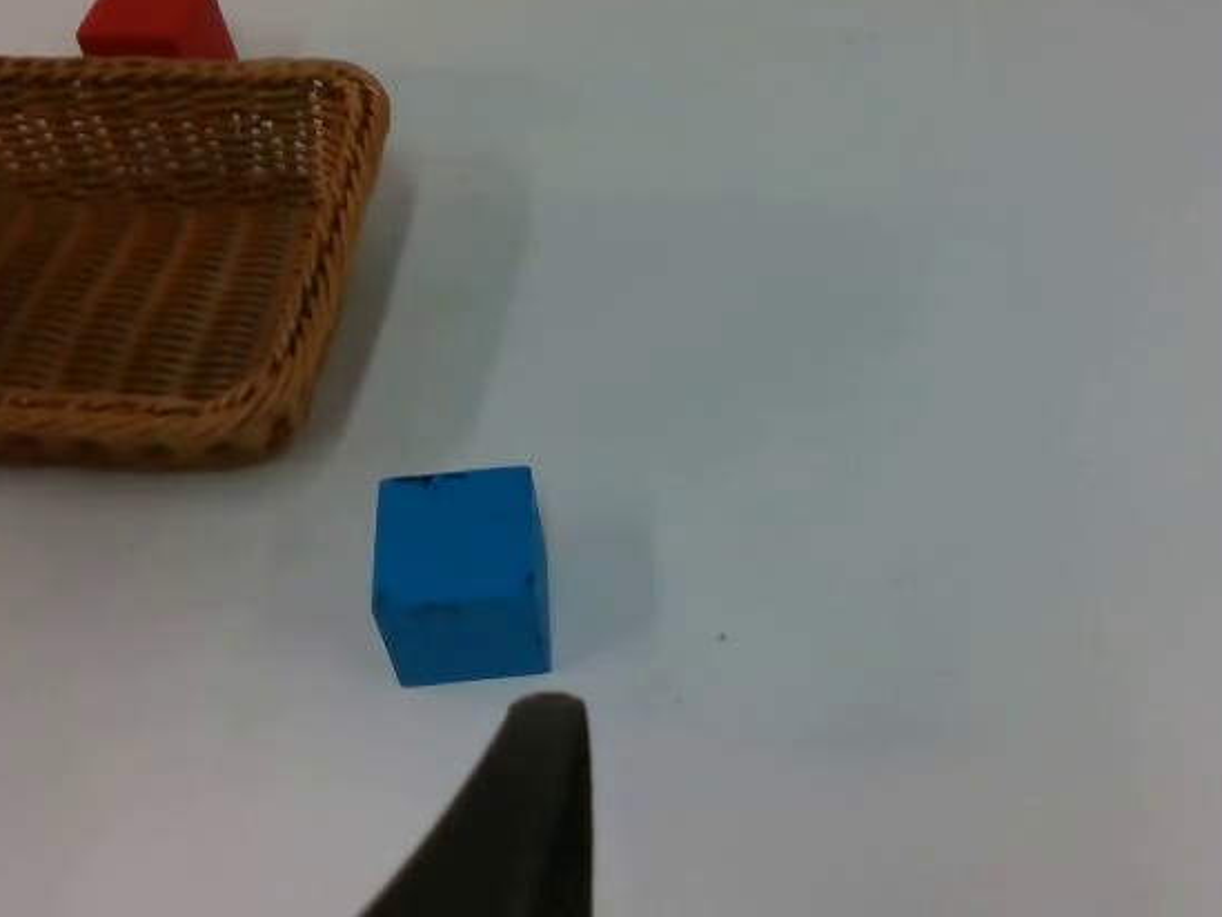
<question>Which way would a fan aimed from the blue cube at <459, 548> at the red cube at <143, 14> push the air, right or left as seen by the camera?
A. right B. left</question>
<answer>B.</answer>
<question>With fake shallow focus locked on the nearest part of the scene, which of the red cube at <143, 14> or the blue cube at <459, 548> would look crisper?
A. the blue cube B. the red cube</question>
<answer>A.</answer>
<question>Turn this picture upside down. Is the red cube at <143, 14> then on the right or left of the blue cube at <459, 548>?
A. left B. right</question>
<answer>B.</answer>
